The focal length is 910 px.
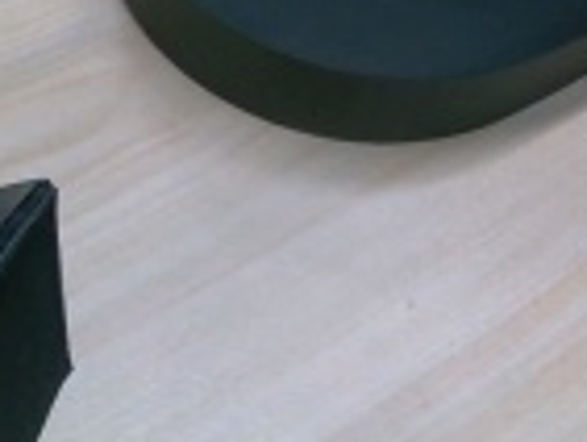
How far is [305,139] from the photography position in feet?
0.764

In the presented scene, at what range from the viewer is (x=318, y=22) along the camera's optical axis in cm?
25.1

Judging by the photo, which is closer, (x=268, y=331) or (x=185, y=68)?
(x=268, y=331)

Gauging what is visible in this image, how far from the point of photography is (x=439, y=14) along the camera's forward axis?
0.846 ft

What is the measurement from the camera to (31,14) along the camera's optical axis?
24.0cm

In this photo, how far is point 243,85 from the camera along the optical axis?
0.225m

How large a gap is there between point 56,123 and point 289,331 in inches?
3.09

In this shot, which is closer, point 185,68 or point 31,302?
point 31,302

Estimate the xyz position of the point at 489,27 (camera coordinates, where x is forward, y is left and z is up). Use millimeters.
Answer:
(258, -57, 56)

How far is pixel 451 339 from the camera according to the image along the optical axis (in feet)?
0.701

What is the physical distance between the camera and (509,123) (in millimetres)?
244

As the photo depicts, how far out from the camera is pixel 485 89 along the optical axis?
0.221m

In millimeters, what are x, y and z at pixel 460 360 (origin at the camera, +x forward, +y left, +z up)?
(211, -39, -32)

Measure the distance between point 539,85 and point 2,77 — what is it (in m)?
0.140

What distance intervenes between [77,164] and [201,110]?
3.5 cm

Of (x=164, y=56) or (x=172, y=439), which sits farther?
(x=164, y=56)

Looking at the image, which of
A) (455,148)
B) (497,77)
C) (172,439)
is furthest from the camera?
(455,148)

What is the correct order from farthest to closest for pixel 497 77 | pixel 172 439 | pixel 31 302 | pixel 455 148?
pixel 455 148 > pixel 497 77 > pixel 172 439 > pixel 31 302

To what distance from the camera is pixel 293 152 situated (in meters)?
0.231

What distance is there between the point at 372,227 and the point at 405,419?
47 millimetres

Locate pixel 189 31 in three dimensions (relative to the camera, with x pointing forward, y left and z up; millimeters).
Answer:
(221, 26, 47)

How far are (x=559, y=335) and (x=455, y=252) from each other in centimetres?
3.1

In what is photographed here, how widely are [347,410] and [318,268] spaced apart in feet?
0.113
